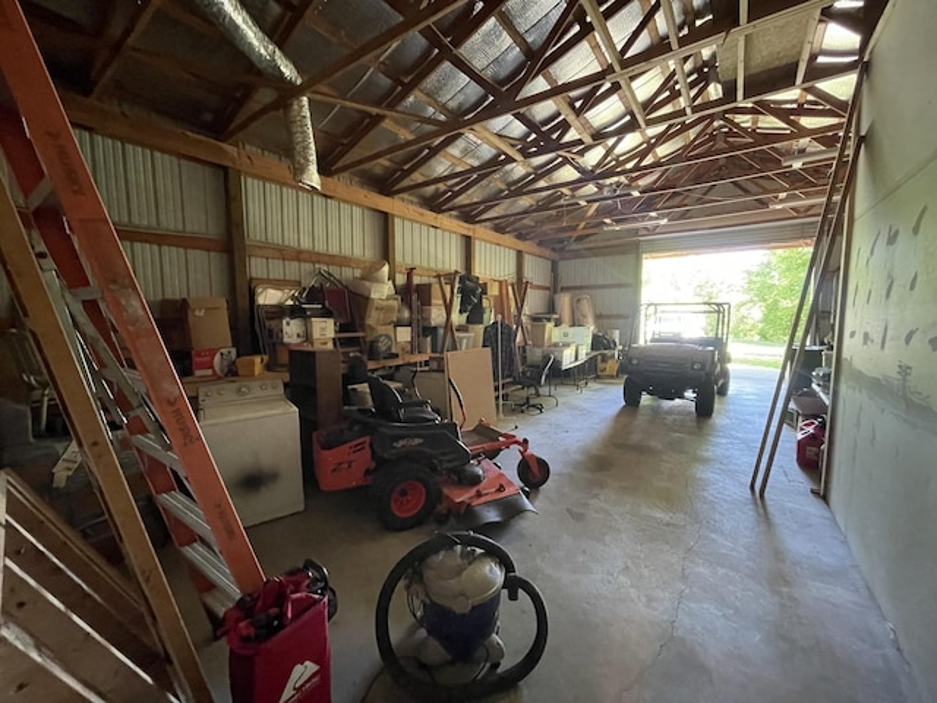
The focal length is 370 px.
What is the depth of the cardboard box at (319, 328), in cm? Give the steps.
Edges: (306, 328), (335, 328)
Physical span ≈ 31.8 cm
Span in the image = 335 - 306 = 29 px
Depth = focal length * physical span / span in the image = 370 * 31.8 / 29 = 405.7 cm
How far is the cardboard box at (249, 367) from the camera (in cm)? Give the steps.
Edges: (234, 365), (265, 365)
Physical span ≈ 30.0 cm
Span in the image = 265 - 234 = 31 px
Depth = focal length * physical span / span in the image = 370 * 30.0 / 31 = 358.1 cm
